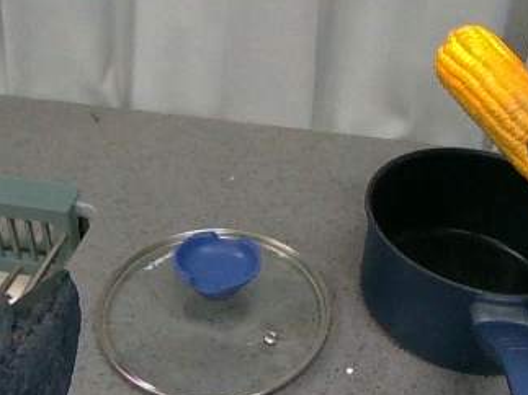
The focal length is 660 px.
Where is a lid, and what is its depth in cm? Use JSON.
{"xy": [226, 346], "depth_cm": 45.4}
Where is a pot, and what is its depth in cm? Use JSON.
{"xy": [476, 268], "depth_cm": 53.2}
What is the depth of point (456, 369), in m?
0.444
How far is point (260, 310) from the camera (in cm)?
48.4
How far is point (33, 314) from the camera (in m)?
0.084
